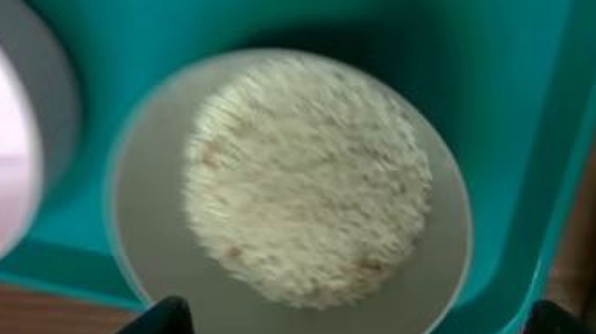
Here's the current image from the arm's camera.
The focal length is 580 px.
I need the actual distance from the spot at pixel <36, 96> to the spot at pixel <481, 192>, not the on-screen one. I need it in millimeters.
163 millimeters
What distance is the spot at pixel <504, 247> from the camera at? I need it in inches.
9.0 inches
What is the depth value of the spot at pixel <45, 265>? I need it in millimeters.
269 millimeters
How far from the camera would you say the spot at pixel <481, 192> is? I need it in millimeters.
222 millimeters
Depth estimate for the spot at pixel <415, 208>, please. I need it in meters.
0.218 meters
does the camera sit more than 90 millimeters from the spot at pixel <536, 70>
Yes
